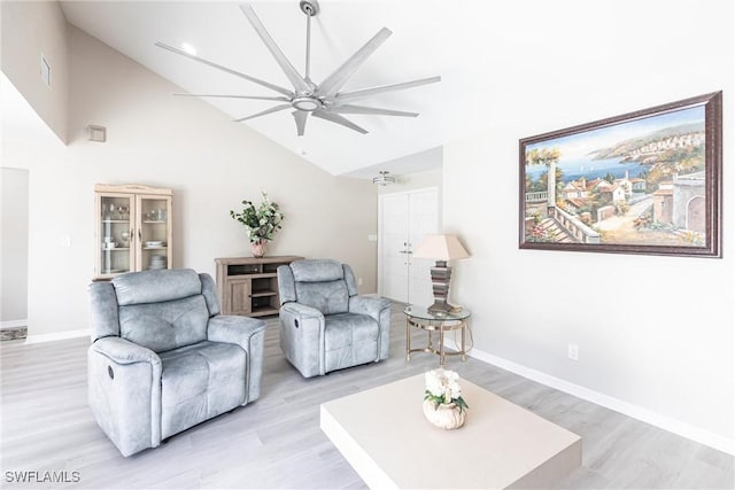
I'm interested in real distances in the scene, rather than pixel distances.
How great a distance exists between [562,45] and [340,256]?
4594 millimetres

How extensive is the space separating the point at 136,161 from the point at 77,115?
2.41ft

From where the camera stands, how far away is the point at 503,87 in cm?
275

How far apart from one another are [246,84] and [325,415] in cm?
377

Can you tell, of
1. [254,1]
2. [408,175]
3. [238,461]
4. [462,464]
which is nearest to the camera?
[462,464]

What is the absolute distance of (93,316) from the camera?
7.13ft

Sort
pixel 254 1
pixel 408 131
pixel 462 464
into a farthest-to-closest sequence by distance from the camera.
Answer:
1. pixel 408 131
2. pixel 254 1
3. pixel 462 464

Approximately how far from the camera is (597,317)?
253cm

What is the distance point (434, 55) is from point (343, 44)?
2.61 ft

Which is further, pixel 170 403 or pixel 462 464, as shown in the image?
pixel 170 403

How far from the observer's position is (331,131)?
451 cm

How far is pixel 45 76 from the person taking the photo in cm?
296

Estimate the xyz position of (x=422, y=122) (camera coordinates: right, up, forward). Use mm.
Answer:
(585, 1318, 3566)

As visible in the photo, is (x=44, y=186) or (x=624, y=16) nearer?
(x=624, y=16)

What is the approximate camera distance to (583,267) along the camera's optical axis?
8.55ft

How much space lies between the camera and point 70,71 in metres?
3.93

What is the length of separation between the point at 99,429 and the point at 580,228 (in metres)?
3.67

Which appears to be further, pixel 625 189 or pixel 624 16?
pixel 625 189

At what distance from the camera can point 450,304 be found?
3625 mm

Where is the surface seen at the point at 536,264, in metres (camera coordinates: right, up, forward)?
(1.48, -0.17, 2.91)

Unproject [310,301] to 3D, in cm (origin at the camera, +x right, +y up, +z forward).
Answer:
(-57, -56, 333)

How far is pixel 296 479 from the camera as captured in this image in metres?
1.73

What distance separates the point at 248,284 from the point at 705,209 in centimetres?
481
